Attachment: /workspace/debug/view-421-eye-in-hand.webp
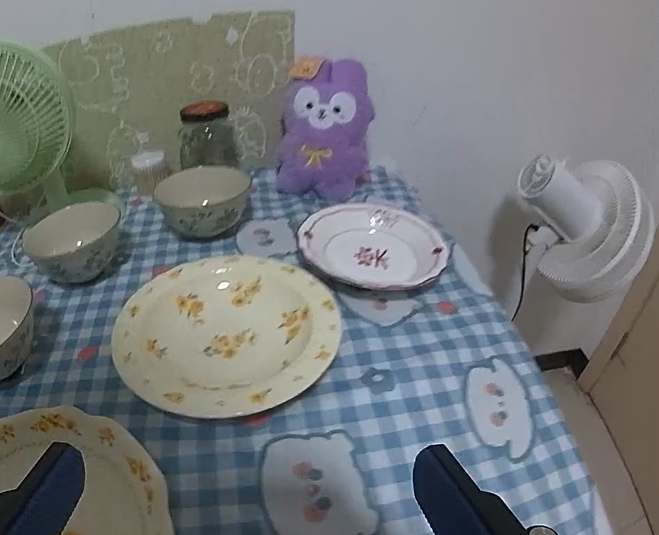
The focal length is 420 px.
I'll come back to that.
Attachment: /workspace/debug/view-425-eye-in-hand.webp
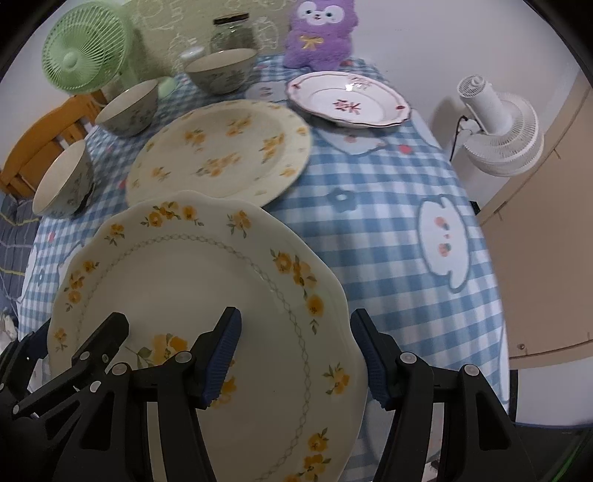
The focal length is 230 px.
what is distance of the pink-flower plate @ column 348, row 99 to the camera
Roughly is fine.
29 centimetres
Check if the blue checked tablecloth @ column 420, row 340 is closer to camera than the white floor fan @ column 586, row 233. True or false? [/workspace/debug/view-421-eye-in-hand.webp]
True
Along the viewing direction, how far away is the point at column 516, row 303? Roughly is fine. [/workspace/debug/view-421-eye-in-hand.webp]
79 centimetres
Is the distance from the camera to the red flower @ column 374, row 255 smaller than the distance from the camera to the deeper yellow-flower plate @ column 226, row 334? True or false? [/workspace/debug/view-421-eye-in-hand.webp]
False
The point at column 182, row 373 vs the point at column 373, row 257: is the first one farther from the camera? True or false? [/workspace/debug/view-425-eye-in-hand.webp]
False
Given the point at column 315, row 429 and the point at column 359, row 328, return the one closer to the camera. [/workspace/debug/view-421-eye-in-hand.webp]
The point at column 315, row 429
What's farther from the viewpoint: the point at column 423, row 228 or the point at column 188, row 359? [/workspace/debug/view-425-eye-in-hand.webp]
The point at column 423, row 228
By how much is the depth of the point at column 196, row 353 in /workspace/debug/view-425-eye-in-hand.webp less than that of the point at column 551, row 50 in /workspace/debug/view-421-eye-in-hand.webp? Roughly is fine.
59 centimetres
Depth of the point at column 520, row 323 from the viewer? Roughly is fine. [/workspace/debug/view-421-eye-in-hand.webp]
114 centimetres
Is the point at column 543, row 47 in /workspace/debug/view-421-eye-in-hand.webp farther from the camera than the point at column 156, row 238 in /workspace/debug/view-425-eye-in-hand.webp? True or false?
True
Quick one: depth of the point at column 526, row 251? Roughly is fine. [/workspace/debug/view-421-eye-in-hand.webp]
74 centimetres
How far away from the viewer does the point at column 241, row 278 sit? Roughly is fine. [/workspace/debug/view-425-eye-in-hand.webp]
13 centimetres
